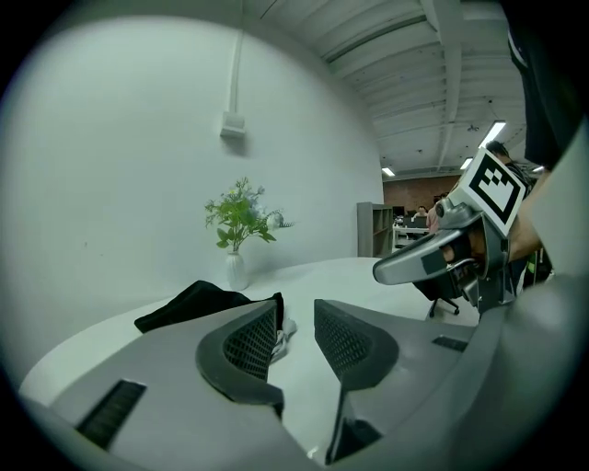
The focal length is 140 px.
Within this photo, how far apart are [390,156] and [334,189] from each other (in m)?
3.873

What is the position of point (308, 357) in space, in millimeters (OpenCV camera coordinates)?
(24, 203, 185)

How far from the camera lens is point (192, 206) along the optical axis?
1.288 ft

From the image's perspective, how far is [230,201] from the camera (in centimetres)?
32.1

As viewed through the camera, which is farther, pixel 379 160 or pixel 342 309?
pixel 379 160

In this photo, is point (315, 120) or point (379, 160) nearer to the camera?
point (315, 120)

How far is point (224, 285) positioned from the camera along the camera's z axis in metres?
0.444

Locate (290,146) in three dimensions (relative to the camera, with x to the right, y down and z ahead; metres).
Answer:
(-0.019, -0.451, 0.643)

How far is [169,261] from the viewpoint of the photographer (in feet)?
1.154

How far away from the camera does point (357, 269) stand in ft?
1.650

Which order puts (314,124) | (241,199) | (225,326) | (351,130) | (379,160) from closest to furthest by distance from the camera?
(225,326) → (241,199) → (314,124) → (351,130) → (379,160)

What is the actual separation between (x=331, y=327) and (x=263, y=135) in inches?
27.61

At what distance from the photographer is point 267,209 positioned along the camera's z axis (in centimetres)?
58.1

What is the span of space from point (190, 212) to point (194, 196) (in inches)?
2.13

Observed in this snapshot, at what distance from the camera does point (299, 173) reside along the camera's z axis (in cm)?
69.2

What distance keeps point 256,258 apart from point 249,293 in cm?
18.0

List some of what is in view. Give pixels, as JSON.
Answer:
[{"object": "bag", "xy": [197, 303]}]

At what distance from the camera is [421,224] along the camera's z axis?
271.2 centimetres
